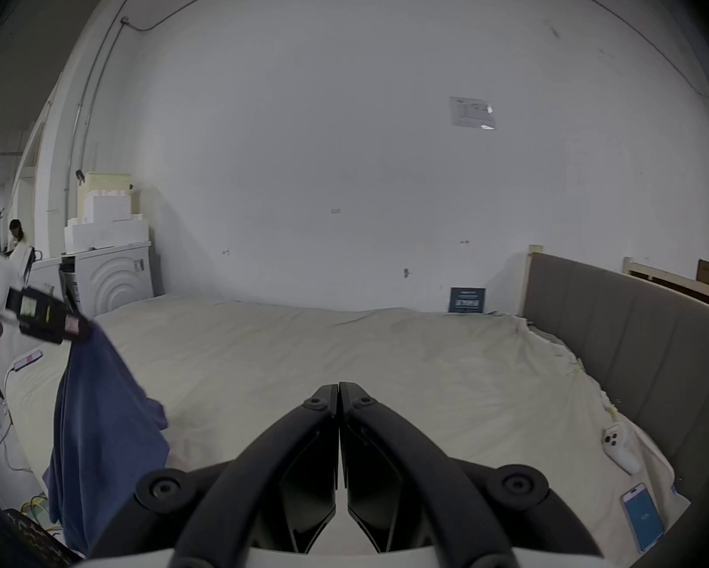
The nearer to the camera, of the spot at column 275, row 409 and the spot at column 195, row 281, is the spot at column 275, row 409.
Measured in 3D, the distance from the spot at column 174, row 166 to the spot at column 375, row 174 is 131cm.
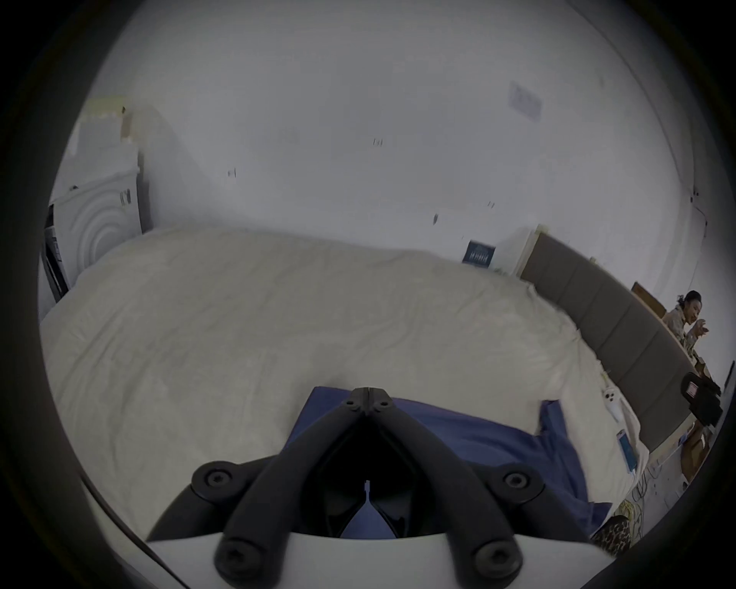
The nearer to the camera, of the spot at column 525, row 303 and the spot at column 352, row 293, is the spot at column 352, row 293.
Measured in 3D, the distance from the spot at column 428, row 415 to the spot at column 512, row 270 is 115cm.
